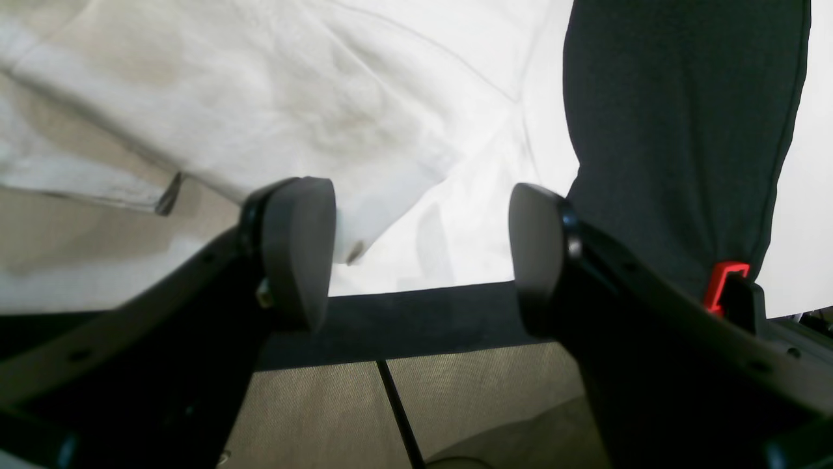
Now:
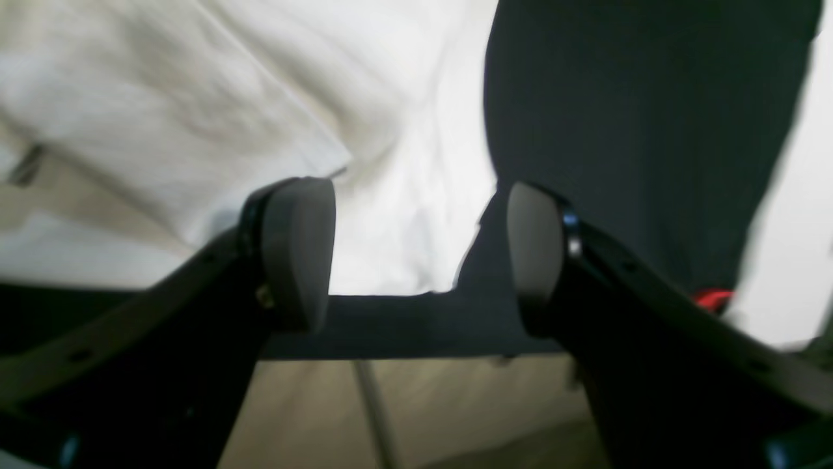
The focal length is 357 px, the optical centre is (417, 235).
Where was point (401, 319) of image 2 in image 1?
[386, 321]
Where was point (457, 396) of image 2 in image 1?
[479, 377]
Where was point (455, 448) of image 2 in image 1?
[481, 427]
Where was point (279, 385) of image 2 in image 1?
[302, 378]
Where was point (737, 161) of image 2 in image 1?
[748, 121]
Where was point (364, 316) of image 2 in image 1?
[345, 322]
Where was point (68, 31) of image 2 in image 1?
out of view
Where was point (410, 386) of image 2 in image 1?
[432, 370]
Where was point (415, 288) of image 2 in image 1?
[397, 289]
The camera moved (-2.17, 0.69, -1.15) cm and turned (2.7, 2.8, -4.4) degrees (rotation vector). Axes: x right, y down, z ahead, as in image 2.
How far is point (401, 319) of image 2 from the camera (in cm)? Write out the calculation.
Same point in image 1: (386, 321)
Lens distortion: small
Corrected for the turn = (386, 321) rotated by (-2.7, -2.8, 4.4) degrees = (361, 336)
Shift in x = 361 - 401 = -40 px
Pixels from centre = 361 - 417 = -56 px
Depth = (focal length * move right - pixels from centre * move ahead) / shift = (357 * (-2.17) - (-56) * (-1.15)) / (-40) = (-774.69 - 64.4) / (-40) = -839.09 / (-40) = 21.0 cm
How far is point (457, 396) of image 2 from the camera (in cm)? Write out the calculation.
Same point in image 1: (479, 377)
Lens distortion: small
Corrected for the turn = (479, 377) rotated by (-2.7, -2.8, 4.4) degrees = (450, 400)
Shift in x = 450 - 457 = -7 px, too small to triangulate
Estimated depth ~ 115.2 cm
